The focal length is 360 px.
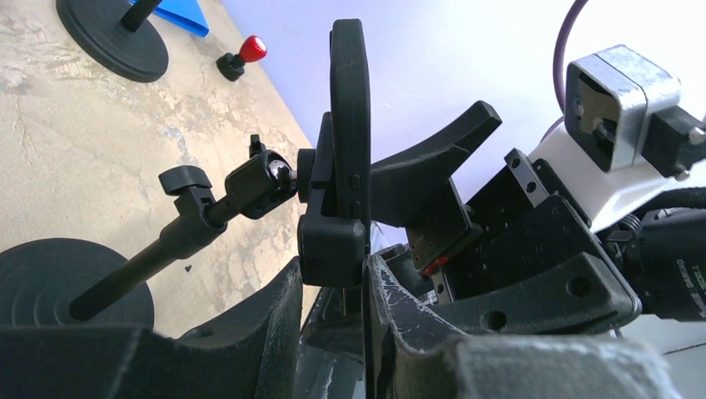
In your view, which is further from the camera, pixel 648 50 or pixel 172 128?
pixel 648 50

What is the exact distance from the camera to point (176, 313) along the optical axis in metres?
0.316

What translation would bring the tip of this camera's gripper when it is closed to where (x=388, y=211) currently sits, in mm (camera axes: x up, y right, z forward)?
(19, 28, 89)

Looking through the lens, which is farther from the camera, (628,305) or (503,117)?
(503,117)

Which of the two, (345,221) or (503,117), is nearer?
(345,221)

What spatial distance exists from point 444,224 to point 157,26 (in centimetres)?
48.2

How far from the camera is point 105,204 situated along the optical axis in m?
0.303

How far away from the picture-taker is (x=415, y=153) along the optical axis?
0.219 m

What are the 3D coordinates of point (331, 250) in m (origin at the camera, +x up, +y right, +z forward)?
(-0.017, -0.010, 0.131)

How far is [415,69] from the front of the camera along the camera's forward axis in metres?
0.706

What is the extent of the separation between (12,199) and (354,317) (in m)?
0.260

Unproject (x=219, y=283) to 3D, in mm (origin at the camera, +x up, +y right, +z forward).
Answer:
(-84, -146, 374)

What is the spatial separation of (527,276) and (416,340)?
0.108 m

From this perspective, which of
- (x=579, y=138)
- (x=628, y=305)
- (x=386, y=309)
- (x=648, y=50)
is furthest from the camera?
(x=648, y=50)

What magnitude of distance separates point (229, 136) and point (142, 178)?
175 mm

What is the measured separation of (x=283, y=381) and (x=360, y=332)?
0.206ft

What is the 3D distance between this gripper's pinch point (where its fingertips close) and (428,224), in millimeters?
100

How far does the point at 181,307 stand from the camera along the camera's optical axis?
1.056 feet

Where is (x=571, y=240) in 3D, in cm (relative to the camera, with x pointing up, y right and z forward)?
(-1.6, 9.0, 14.9)

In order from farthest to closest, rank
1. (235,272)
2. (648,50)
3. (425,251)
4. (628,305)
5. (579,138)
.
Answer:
(648,50) → (235,272) → (425,251) → (579,138) → (628,305)

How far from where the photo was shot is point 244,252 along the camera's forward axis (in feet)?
1.402

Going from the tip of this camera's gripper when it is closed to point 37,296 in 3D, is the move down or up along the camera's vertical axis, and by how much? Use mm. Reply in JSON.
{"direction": "down", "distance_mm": 34}

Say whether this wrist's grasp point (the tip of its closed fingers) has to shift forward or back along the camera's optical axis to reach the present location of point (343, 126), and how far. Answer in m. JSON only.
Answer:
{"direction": "back", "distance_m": 0.032}

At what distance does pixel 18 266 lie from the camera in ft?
0.731

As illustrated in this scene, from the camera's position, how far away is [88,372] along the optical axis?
0.100 feet

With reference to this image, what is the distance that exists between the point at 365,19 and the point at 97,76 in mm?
490

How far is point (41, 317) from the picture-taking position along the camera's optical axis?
0.727ft
